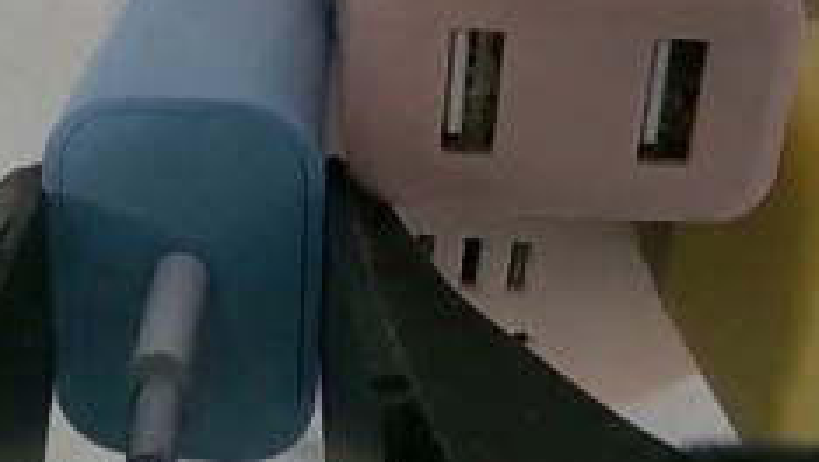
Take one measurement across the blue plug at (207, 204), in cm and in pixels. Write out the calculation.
Physical size ≈ 2.7 cm
Opposite edges: (45, 199), (322, 209)
Size in the image = √((322 - 45)² + (209 - 199)²) = 277 px
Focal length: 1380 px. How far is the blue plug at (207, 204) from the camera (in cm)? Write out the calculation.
Distance = focal length × physical size / size in the image = 1380 × 2.7 / 277 = 13.5 cm
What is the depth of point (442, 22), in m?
0.125
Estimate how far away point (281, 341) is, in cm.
13.5
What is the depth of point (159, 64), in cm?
13.6
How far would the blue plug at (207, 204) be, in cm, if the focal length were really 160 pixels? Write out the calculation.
Distance = focal length × physical size / size in the image = 160 × 2.7 / 277 = 1.6 cm
